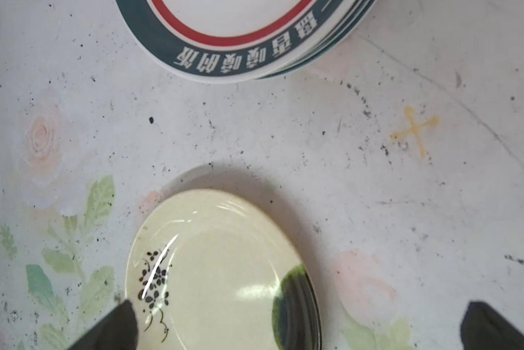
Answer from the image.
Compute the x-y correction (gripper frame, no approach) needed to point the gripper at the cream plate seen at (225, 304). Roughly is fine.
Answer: The gripper should go 5 cm left and 11 cm down.
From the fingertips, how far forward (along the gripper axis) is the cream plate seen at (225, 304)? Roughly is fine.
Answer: Close to 9 cm.
